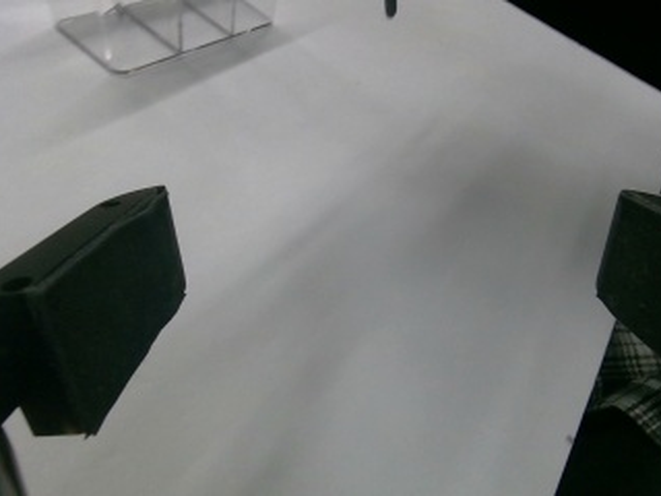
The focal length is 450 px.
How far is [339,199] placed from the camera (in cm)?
24.2

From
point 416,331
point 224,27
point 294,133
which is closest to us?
point 416,331

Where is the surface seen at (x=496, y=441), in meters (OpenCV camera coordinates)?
(0.070, 0.081, 0.181)

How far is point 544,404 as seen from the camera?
0.196 metres

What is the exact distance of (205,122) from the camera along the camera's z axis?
25.3cm

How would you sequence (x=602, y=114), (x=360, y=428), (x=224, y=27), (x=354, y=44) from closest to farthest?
(x=360, y=428) < (x=224, y=27) < (x=354, y=44) < (x=602, y=114)

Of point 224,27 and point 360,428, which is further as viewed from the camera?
point 224,27

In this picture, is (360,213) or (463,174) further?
(463,174)

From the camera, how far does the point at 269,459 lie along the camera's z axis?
16.0cm

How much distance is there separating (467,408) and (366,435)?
4.7 cm

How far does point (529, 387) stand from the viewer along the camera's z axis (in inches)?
7.85

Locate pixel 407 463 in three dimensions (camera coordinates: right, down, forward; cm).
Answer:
(3.0, 8.3, 16.9)

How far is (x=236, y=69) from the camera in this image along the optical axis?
289 mm

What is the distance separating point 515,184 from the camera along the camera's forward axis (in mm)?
285

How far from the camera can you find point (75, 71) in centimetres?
25.4

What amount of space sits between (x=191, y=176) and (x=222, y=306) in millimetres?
75

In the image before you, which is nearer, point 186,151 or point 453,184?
point 186,151

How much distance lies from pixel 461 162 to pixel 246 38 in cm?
17.0

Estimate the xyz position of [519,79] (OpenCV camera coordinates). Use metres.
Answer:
(0.162, -0.144, 0.370)

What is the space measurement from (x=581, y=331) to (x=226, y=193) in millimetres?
197

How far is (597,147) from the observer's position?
0.335 metres

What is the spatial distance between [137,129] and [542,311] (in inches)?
9.15

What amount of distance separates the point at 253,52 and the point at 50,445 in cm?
25.1
